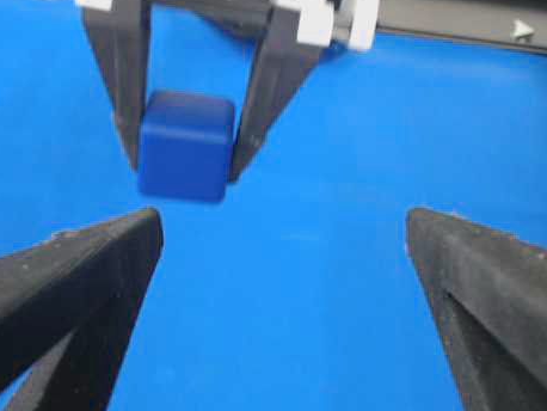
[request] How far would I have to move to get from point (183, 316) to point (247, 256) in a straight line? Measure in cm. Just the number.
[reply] 6.9
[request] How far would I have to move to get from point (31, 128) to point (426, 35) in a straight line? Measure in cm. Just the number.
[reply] 40.1
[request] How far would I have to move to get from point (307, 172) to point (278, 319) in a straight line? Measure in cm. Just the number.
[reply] 15.3
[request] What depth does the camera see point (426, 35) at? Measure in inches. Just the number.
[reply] 30.8
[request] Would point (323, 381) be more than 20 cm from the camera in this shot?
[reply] yes
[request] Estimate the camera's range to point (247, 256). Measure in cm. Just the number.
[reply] 53.6
